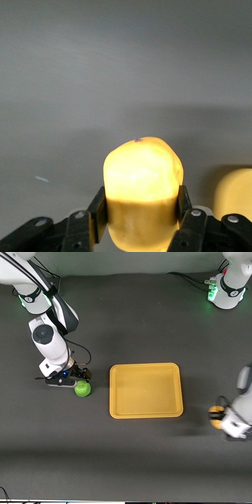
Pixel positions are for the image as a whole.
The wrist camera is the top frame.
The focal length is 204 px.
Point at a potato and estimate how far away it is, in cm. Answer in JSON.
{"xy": [143, 183], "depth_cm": 13.6}
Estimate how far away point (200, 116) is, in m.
0.263
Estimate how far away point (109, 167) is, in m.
0.142
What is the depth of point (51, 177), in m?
0.277
